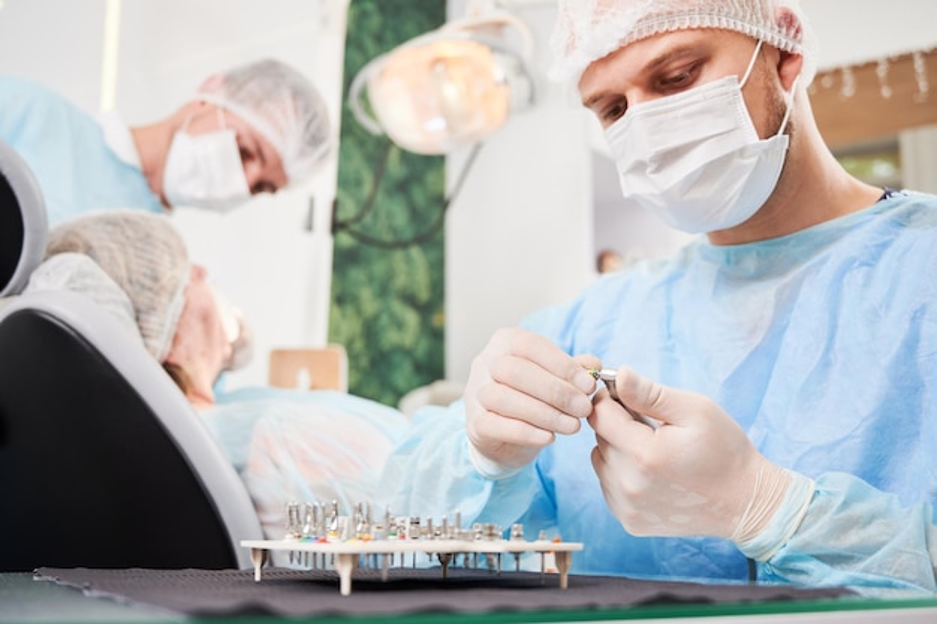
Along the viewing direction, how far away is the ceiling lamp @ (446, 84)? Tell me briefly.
Somewhere near 6.2 ft.
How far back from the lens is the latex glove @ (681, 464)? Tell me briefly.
About 3.7 ft.
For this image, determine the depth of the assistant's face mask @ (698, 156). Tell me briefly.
About 4.4 ft.
